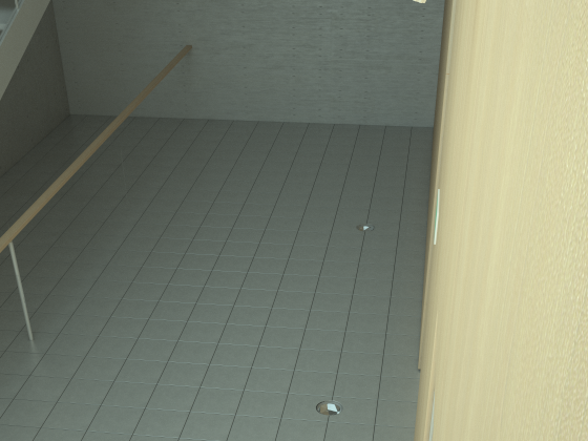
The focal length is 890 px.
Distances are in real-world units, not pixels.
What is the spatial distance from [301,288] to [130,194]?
9.38 feet

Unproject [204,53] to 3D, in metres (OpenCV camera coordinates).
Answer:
(-1.10, -1.93, 12.15)

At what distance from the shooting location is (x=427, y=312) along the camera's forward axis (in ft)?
15.7

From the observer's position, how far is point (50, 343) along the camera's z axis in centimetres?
706

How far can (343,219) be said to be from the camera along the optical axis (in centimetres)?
933

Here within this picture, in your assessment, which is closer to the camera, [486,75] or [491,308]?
[491,308]

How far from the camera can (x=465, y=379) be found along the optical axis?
4.36 ft

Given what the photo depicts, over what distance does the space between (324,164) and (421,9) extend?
219 cm

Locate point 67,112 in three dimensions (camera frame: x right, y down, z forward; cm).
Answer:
(-293, -130, 1259)

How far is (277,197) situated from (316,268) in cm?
176

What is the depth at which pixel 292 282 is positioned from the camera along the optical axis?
26.3ft

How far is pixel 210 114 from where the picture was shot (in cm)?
1241

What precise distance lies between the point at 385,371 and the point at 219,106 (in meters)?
6.42

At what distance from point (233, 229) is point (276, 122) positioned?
3.43 m

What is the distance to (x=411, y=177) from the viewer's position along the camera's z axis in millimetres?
10413

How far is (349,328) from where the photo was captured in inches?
286

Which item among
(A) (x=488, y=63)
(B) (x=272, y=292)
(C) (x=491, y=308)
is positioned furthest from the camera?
(B) (x=272, y=292)

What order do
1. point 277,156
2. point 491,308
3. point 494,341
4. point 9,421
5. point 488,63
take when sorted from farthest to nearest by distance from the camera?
point 277,156 → point 9,421 → point 488,63 → point 491,308 → point 494,341

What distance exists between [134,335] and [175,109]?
573 centimetres

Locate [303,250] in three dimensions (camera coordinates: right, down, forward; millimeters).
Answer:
(93, 279, 8659)

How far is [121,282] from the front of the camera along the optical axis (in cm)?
805

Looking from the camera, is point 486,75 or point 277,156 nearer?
point 486,75

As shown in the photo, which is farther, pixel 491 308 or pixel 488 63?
pixel 488 63
